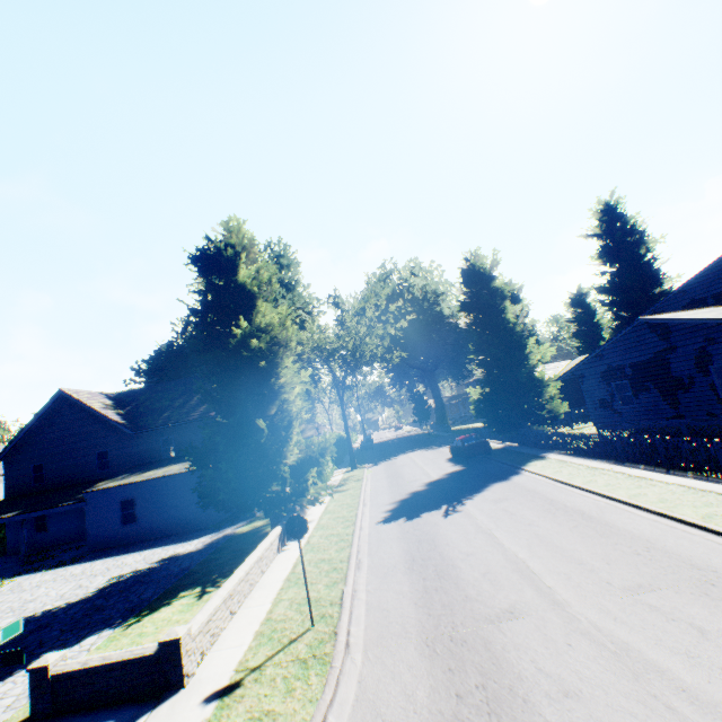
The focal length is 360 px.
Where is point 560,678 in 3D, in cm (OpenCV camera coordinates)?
(288, 460, 523)

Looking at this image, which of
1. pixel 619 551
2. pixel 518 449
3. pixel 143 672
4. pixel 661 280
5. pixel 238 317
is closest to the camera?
pixel 143 672

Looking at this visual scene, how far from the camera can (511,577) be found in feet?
27.5

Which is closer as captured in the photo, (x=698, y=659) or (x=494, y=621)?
(x=698, y=659)

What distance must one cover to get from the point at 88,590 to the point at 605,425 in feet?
91.1

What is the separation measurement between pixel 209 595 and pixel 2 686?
4504mm

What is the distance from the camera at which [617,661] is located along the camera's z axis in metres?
5.31

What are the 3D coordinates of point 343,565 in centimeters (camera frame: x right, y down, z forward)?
(-53, 618, 1089)

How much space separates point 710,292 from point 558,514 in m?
24.2

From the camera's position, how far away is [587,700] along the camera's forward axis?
478 centimetres

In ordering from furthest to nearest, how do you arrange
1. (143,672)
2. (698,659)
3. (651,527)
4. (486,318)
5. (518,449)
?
(486,318), (518,449), (651,527), (143,672), (698,659)

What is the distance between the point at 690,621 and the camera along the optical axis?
5832mm

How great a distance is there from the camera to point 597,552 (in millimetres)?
8734

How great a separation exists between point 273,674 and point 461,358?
58.3 meters

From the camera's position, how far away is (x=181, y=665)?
6.69 m

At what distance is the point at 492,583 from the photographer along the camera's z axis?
27.1 ft

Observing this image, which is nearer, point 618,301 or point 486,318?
point 486,318

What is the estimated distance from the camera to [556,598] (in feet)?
23.6

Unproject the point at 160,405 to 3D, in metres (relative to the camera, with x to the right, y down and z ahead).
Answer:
(-16.57, 3.69, 29.88)

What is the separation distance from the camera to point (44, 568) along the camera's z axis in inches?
765

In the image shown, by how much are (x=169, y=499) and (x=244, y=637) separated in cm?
1667

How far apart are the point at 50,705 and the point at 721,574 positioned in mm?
12808

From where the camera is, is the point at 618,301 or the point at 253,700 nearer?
the point at 253,700
